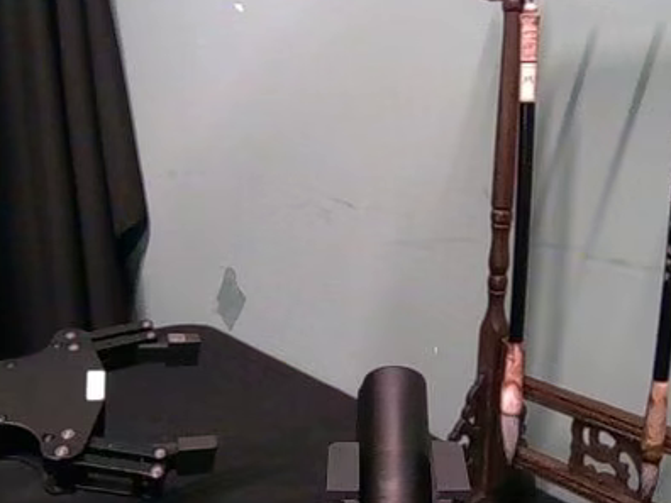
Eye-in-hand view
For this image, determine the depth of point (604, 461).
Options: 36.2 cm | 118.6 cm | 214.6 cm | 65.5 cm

36.2 cm

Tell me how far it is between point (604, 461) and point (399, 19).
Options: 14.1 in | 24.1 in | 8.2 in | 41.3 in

14.1 in

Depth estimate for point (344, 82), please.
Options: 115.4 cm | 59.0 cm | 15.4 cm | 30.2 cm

59.0 cm

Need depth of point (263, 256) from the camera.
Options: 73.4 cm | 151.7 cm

73.4 cm

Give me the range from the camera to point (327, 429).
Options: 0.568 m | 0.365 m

0.568 m

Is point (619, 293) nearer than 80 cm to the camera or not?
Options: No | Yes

Yes

